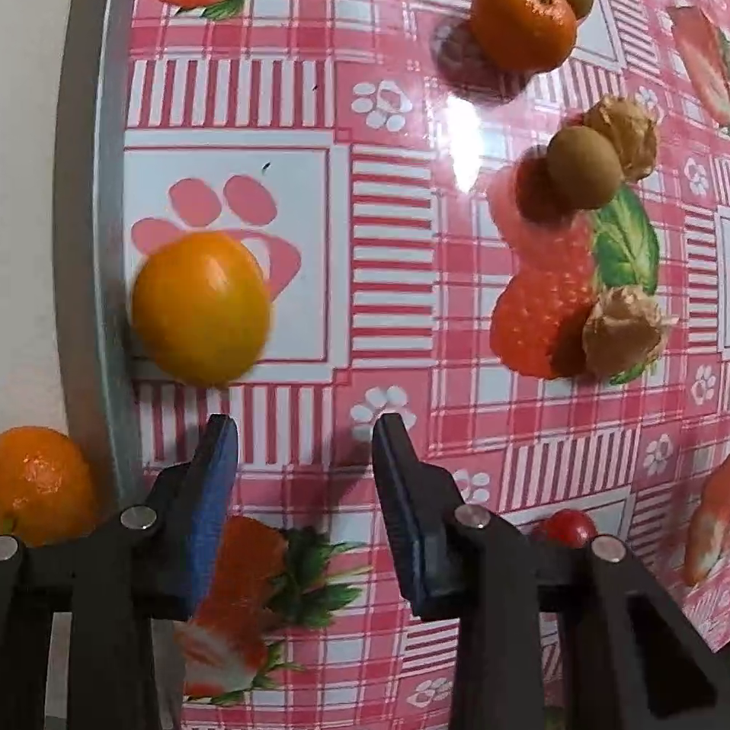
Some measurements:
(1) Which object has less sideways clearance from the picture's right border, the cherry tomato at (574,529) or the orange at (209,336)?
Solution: The cherry tomato.
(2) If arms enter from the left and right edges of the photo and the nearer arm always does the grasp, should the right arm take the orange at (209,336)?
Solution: No.
